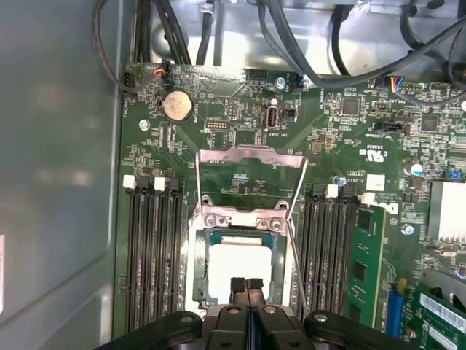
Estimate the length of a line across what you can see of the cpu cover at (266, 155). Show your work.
Real size ≈ 7.1 cm
Edge pixels: (199, 152), (303, 158)
Apparent size = √((303 - 199)² + (158 - 152)²) = 104 px
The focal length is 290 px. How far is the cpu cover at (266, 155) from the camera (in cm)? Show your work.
Depth = focal length × real size / apparent size = 290 × 7.1 / 104 = 19.8 cm
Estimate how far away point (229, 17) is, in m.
0.22
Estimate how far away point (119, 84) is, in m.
0.18
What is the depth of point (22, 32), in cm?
10.7
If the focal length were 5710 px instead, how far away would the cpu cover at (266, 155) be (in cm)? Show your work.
Depth = focal length × real size / apparent size = 5710 × 7.1 / 104 = 389.8 cm
